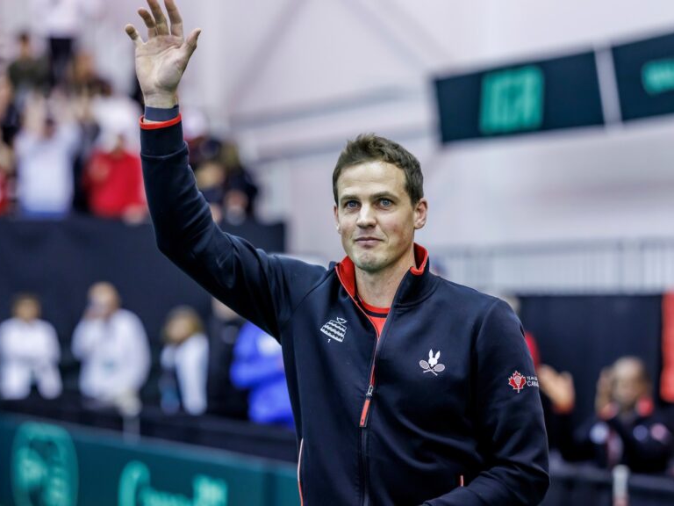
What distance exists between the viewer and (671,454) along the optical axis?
26.9 ft

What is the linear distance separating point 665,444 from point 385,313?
216 inches

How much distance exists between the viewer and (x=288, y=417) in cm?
944

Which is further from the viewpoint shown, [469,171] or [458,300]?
[469,171]

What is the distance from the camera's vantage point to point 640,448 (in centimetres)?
806

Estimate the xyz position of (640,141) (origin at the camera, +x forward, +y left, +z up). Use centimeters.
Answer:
(1203, -301, 110)

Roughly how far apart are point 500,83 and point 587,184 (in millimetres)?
1741

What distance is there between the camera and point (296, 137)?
1690cm

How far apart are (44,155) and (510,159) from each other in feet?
17.2

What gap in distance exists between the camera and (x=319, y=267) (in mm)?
3276

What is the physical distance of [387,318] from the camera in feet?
9.99

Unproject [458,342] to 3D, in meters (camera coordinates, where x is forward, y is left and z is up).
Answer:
(2.97, -0.30, -0.22)

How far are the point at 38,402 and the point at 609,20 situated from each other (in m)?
6.77

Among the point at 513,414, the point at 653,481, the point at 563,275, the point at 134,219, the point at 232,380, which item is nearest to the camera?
the point at 513,414

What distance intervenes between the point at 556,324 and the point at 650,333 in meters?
1.07

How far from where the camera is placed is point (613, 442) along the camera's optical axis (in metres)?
8.34

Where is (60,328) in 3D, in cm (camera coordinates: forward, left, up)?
(1420, 322, -88)

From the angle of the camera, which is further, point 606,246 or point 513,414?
point 606,246

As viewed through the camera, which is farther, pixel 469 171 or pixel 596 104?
pixel 469 171

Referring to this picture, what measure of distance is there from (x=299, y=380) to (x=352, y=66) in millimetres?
13085

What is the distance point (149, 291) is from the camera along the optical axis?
14.9m

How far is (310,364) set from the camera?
122 inches

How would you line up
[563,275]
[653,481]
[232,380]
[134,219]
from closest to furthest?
[653,481]
[232,380]
[563,275]
[134,219]
